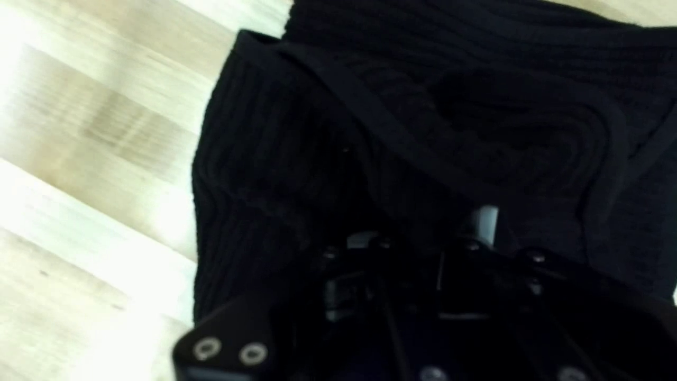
the point at 411,144 z-depth (inches) = 5.5
distance between the point at 276,89 and the point at 596,57 (inches) = 5.3
3D dist the point at 56,17 to the point at 35,307 (inches) = 5.3
